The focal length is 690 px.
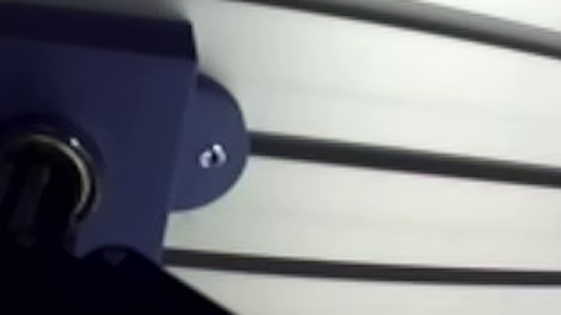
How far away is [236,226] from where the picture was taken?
232 millimetres

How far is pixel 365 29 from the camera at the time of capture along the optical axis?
0.200 metres

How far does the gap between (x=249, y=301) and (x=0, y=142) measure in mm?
122

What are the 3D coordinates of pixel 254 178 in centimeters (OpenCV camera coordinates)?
(-0.8, 0.7, 22.3)

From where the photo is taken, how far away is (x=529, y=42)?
219mm

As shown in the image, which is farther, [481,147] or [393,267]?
[393,267]

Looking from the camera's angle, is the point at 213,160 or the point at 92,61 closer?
the point at 92,61

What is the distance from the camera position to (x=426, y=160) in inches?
9.30

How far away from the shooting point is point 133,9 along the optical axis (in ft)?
0.605

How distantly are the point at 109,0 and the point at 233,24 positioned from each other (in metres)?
0.035

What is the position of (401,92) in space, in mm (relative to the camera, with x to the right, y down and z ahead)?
(38, -20, 215)

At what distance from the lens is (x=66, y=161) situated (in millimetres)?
168

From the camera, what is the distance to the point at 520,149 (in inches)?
9.29

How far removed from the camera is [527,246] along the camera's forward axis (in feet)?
0.867

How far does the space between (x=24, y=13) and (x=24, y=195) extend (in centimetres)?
5.3

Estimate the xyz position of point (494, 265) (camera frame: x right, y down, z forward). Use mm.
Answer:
(87, 44, 266)

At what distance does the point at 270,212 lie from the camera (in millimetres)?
232

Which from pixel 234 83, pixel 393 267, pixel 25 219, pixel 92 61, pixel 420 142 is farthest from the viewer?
pixel 393 267

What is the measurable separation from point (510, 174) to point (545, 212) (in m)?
0.027

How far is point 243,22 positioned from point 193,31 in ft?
0.054

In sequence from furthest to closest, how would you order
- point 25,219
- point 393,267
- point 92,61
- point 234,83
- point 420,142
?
point 393,267, point 420,142, point 234,83, point 92,61, point 25,219

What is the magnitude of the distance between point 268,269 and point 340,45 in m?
0.090

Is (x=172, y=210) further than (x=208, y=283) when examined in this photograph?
No
